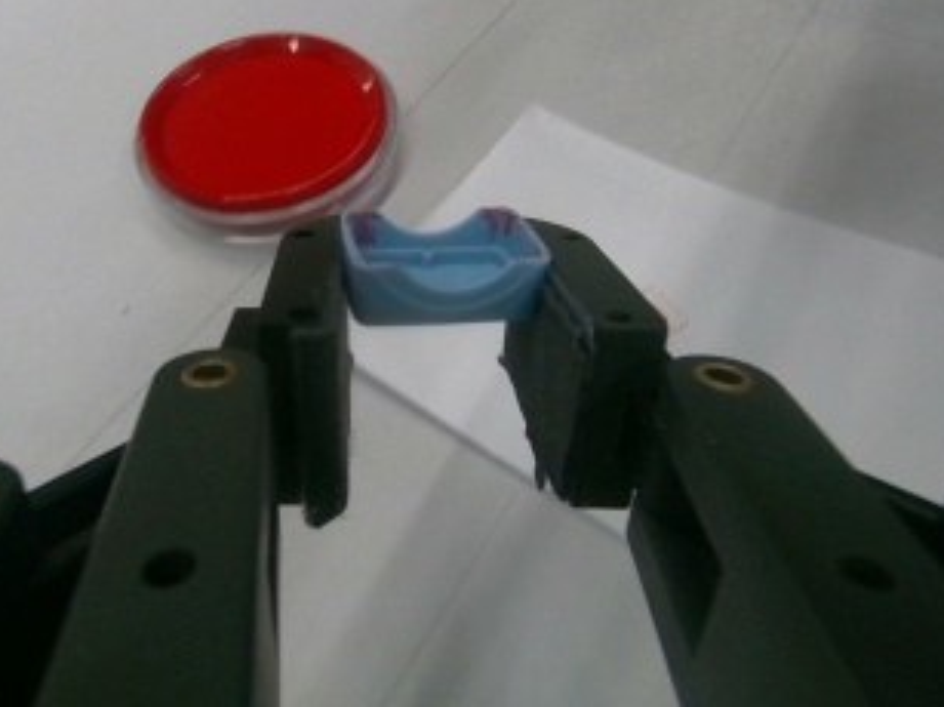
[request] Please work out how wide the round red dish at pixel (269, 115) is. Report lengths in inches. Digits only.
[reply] 2.9
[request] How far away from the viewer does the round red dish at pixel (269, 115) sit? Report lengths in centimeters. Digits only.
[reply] 20.3
